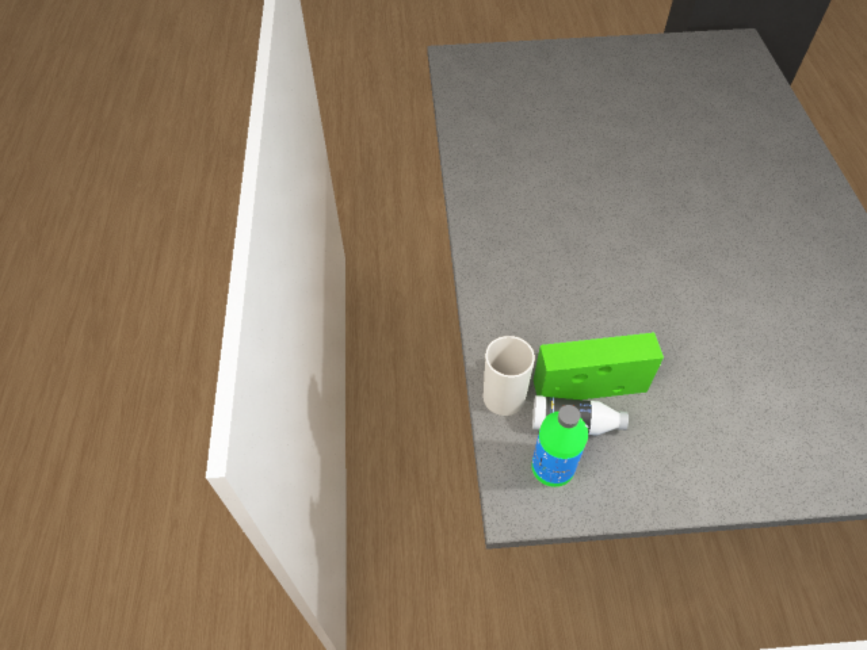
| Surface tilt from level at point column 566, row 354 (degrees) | 0 deg |
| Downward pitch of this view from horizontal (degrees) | 55 deg |
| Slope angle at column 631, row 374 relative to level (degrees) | 90 deg |
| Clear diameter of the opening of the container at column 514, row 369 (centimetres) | 7.0cm |
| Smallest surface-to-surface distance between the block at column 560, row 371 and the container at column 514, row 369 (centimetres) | 1.8cm |
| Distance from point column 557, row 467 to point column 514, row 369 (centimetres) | 19.9cm |
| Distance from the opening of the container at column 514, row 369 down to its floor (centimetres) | 12.5cm |
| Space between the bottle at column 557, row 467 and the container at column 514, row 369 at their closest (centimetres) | 7.4cm |
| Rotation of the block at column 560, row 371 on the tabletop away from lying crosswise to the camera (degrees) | 7 deg |
